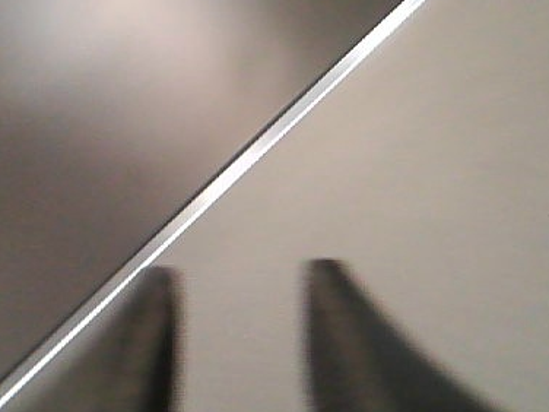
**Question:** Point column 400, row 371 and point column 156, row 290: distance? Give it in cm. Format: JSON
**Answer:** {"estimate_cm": 4.3}

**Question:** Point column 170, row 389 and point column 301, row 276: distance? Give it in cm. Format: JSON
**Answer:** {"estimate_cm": 35.1}

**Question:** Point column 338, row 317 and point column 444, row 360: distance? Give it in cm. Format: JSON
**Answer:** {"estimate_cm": 38.0}

